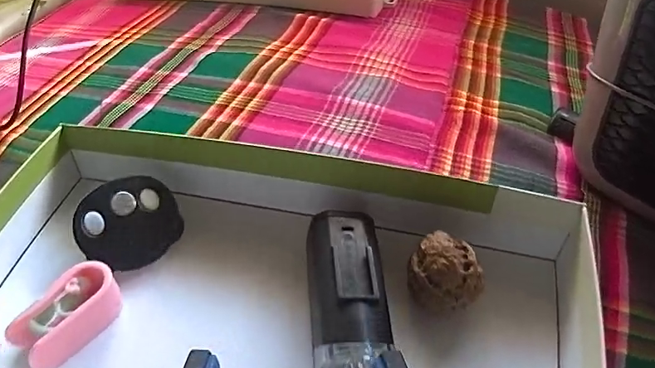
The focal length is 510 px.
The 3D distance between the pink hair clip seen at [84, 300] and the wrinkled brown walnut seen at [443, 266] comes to 13.6 cm.
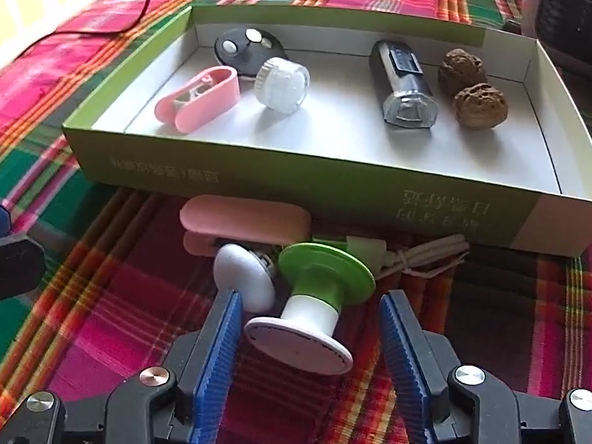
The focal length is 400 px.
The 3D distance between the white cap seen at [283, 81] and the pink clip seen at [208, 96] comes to 4.0 cm.
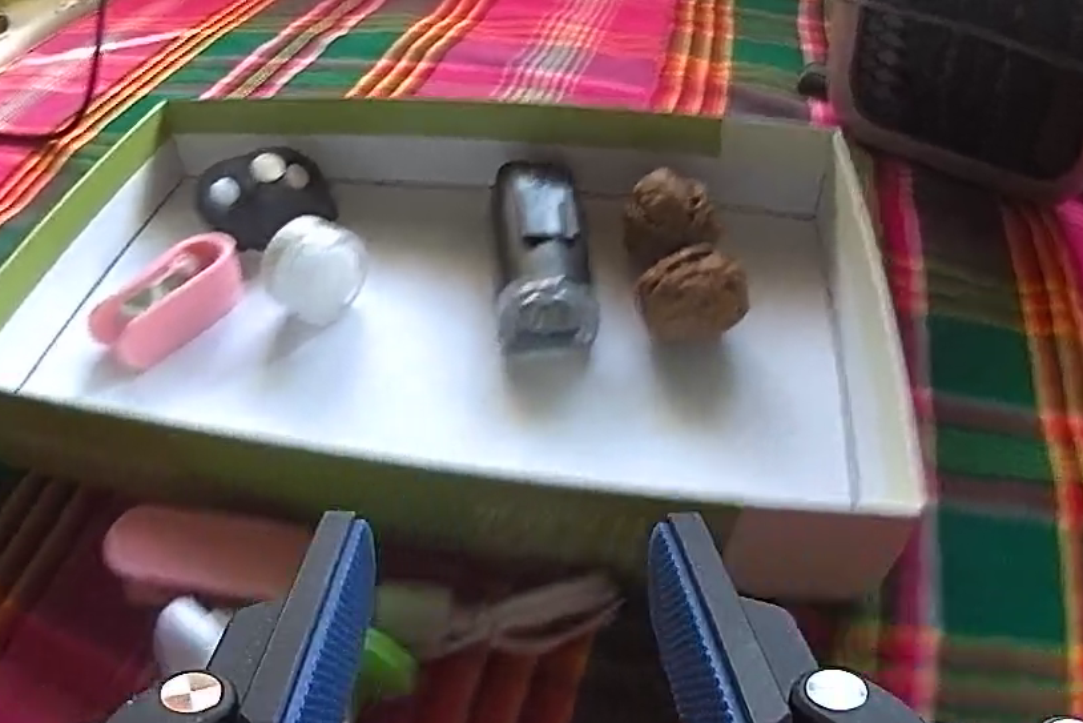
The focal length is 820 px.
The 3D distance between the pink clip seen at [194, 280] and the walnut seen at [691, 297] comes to 13.9 cm.
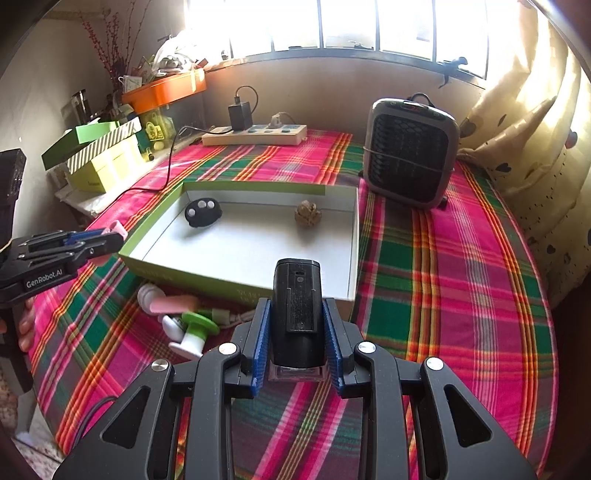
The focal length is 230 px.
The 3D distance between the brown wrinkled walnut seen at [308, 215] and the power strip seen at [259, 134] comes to 30.9 cm.
